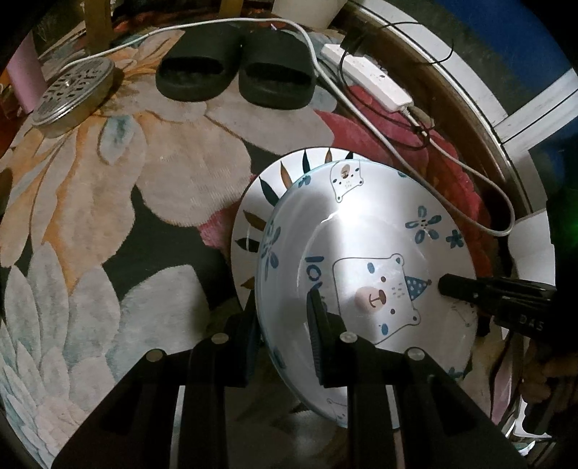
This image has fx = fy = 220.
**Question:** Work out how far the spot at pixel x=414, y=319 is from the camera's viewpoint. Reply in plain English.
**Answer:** Looks like 0.150 m.

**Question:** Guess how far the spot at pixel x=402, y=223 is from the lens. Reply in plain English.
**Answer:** I'd say 0.177 m.

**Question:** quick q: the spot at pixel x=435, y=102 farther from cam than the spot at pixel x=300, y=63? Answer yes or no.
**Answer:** Yes

